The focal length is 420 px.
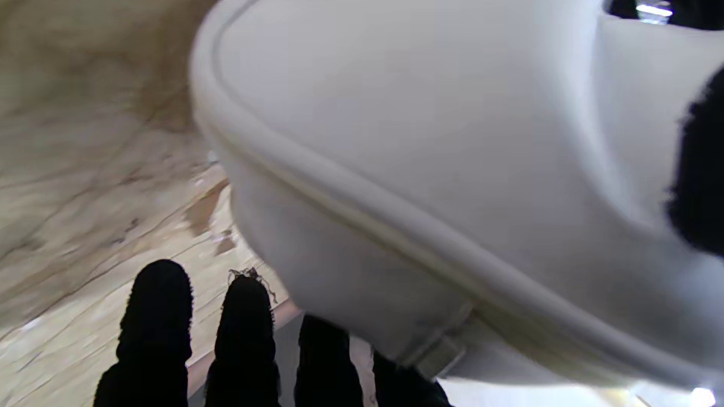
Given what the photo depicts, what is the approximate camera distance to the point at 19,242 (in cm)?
13.0

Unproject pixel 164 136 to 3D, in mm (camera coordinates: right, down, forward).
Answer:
(-74, -25, 149)

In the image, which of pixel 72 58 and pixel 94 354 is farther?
pixel 94 354

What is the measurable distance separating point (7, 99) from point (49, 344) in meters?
0.161

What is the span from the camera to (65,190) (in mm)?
129

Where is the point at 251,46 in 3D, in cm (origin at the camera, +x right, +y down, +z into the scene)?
(-3.1, -4.3, 11.4)

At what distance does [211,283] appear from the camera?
1.033ft

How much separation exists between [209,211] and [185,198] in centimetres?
3.2

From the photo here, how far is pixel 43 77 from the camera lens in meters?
0.096

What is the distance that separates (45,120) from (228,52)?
54 millimetres

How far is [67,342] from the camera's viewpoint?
8.19 inches

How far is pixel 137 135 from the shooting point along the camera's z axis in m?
0.137

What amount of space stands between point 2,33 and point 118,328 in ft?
0.708

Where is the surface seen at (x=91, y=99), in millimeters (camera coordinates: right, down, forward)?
(-78, -30, 113)

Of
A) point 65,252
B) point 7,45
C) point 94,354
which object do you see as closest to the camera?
point 7,45

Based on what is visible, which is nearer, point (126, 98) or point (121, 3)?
point (121, 3)

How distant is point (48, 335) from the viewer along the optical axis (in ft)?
0.615

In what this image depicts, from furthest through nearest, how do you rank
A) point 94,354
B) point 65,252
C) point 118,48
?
point 94,354, point 65,252, point 118,48

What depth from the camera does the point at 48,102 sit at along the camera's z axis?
0.102m

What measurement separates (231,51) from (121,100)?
0.040 m

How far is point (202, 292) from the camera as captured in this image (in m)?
0.315

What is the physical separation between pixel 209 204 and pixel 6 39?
13.8 centimetres
